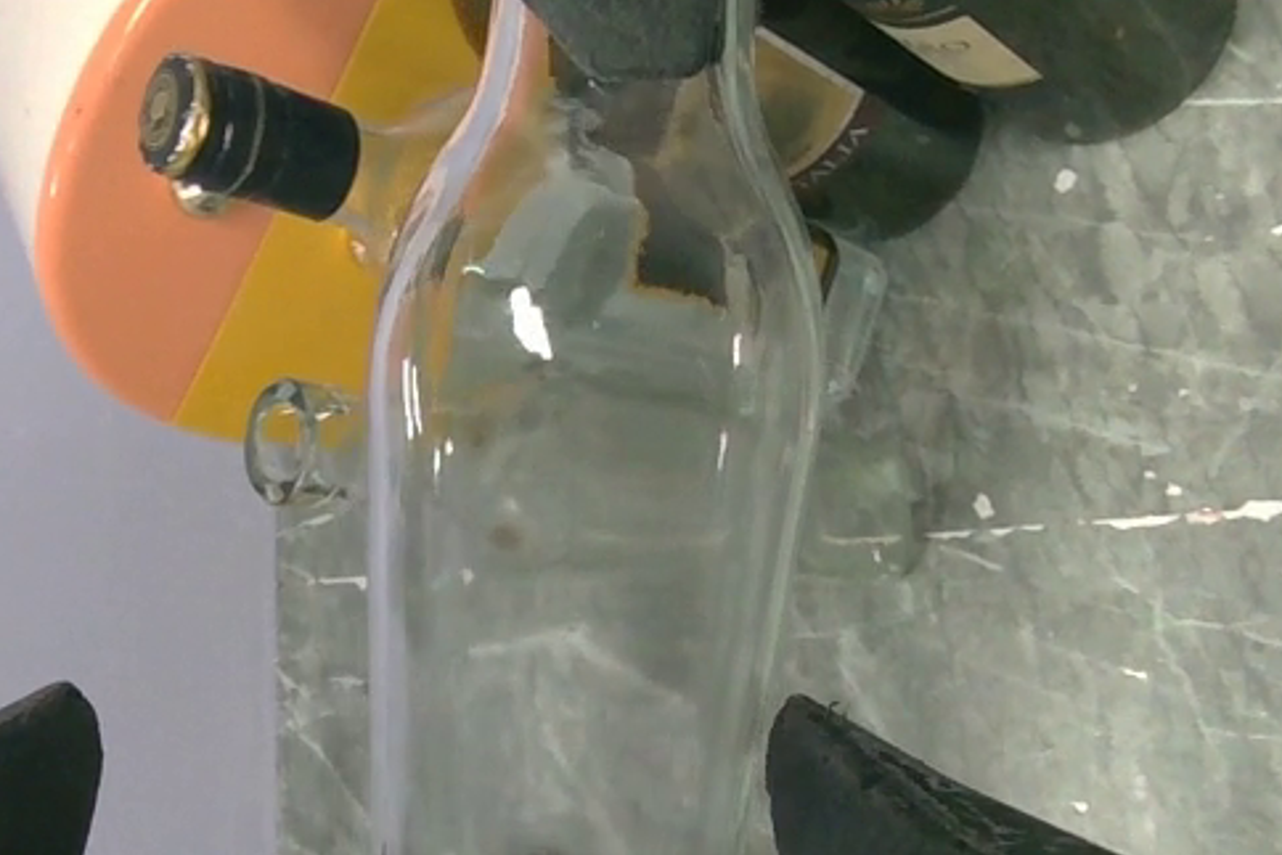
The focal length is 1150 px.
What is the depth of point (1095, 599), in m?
0.373
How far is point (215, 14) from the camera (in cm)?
35.9
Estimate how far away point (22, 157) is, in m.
0.401
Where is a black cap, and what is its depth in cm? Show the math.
Location: (242, 138)
Endpoints: (142, 107), (356, 168)
Span in the image = sqrt((356 - 142)^2 + (168 - 107)^2) = 223 px
True span ≈ 5.2 cm
Depth = focal length * true span / span in the image = 1150 * 5.2 / 223 = 26.8 cm
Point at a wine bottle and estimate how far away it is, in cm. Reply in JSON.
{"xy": [872, 125], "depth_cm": 36.0}
